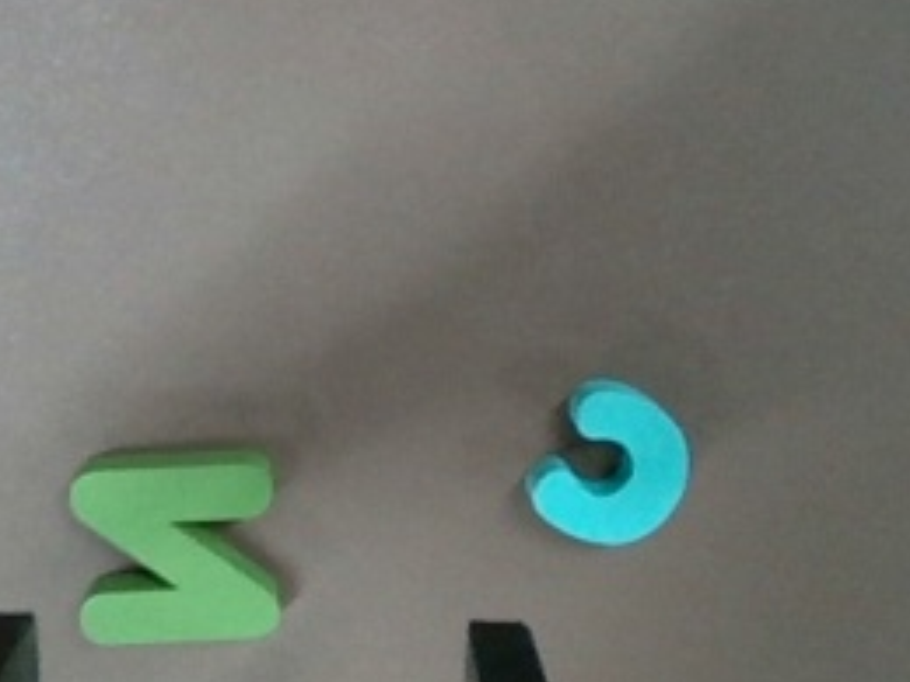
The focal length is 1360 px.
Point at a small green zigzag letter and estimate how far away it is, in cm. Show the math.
Location: (176, 547)
Endpoints: (169, 447), (180, 643)
Size in pixels = sqrt((180 - 169)**2 + (643 - 447)**2) = 196 px
Real size ~ 3.2 cm
Distance from the camera = focal length * real size / size in pixels = 1360 * 3.2 / 196 = 22.2 cm
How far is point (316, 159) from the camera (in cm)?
21.1
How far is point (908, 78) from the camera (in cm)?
21.1
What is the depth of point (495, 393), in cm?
21.8
